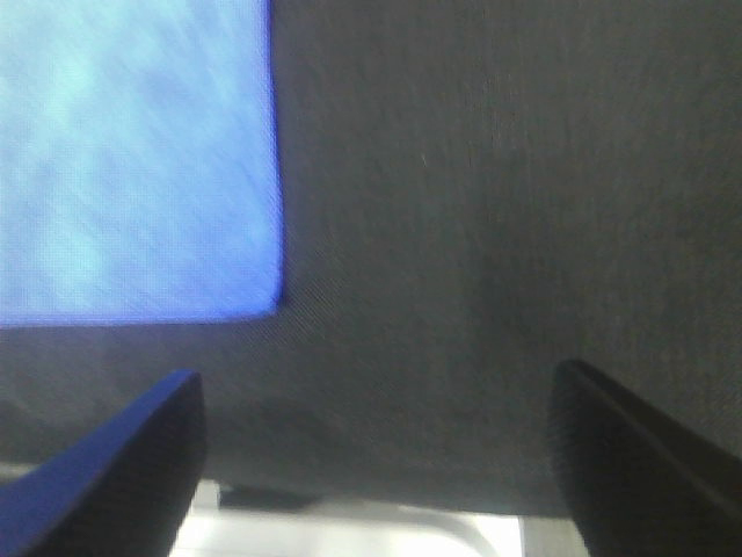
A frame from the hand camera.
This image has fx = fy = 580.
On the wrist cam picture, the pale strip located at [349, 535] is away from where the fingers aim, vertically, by 15.5 centimeters down.
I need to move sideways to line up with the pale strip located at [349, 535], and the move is 0.8 centimeters to the left.
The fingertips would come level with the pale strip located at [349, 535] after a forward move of 11.7 centimeters.
